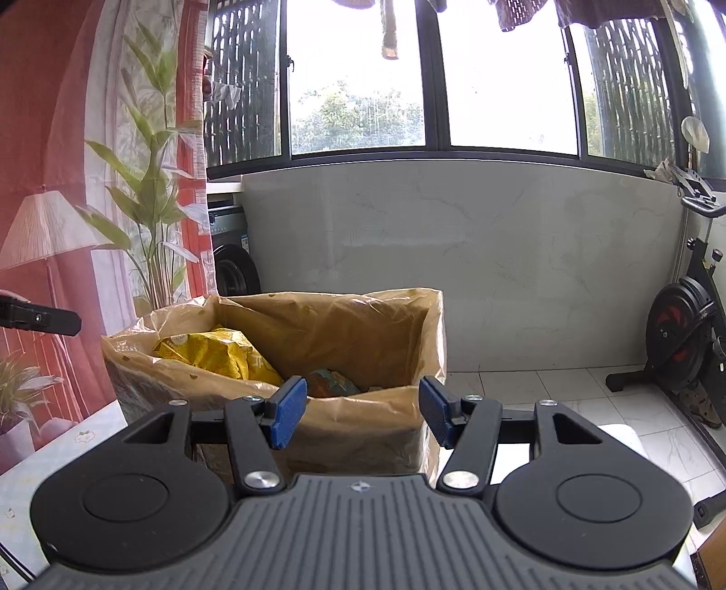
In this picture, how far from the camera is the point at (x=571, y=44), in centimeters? About 108.3 centimeters.
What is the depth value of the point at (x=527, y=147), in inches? About 52.9 inches.
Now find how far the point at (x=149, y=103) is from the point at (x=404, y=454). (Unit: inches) About 33.5 inches.
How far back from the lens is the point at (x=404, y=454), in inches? About 6.9 inches.
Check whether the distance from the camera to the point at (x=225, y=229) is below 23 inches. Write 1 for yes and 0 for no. 0
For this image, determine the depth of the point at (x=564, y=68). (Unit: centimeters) About 115.7 centimeters.
